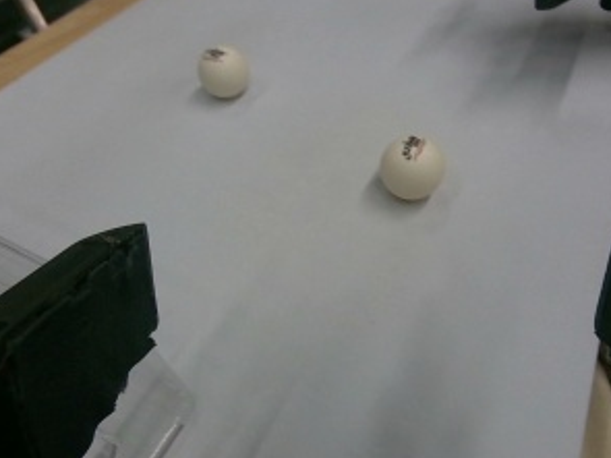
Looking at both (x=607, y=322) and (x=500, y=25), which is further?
(x=500, y=25)

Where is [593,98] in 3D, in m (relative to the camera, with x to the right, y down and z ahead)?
(0.225, -0.102, 0.334)

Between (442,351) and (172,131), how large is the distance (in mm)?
257

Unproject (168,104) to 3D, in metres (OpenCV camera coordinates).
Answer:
(-0.113, -0.103, 0.379)

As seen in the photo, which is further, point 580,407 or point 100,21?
point 100,21

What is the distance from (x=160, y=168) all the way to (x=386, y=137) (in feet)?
0.54

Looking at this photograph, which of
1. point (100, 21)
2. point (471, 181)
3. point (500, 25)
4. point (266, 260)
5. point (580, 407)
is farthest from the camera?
point (100, 21)

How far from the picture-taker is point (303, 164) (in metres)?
0.32

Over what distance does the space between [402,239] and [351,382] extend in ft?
0.30

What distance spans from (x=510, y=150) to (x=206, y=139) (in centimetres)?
22.4

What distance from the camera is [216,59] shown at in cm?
34.8

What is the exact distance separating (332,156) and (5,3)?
2.06 m

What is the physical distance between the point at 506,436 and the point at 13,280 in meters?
0.29

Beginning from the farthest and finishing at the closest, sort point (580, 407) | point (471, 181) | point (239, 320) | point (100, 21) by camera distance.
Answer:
point (100, 21) > point (471, 181) > point (239, 320) > point (580, 407)

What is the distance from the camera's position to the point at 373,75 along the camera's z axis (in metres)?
0.38

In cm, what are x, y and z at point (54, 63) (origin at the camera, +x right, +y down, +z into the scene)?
(-23.6, -15.7, 43.6)

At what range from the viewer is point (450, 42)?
15.73 inches

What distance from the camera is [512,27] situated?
15.92 inches

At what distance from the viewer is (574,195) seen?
0.28 metres

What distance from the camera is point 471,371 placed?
219 millimetres

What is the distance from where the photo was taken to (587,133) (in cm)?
31.2

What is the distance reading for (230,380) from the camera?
230 mm
